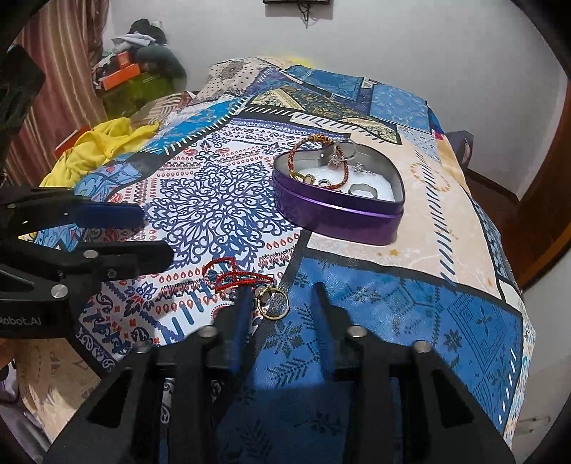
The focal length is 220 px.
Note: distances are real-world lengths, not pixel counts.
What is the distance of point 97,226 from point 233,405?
138 millimetres

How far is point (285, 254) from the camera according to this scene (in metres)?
0.141

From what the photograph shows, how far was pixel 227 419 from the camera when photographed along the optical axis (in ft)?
0.237

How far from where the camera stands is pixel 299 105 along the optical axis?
0.292 meters

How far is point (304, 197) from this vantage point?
0.457ft

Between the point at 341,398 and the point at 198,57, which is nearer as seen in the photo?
the point at 341,398

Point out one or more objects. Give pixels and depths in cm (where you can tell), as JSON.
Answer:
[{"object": "purple heart-shaped tin", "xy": [335, 211], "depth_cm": 13.2}, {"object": "gold ring", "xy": [274, 303]}, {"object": "red string bracelet", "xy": [235, 275]}, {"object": "braided bracelet", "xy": [321, 162]}]

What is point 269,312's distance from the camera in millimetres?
115

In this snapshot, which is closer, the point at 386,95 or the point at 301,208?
the point at 301,208

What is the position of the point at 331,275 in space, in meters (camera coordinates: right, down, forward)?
(0.031, 0.023, 0.125)

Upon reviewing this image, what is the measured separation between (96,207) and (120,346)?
0.090m

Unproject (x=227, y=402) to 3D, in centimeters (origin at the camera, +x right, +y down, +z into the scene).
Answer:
(-2.4, 7.7, 7.9)

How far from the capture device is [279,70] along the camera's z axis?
0.564 m

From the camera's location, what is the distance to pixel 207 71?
1251 millimetres

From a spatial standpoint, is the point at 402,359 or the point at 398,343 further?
the point at 398,343

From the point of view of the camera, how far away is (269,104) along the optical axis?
29.7 centimetres

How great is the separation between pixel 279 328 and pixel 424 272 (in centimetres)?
9.5

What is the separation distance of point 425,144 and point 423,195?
426mm
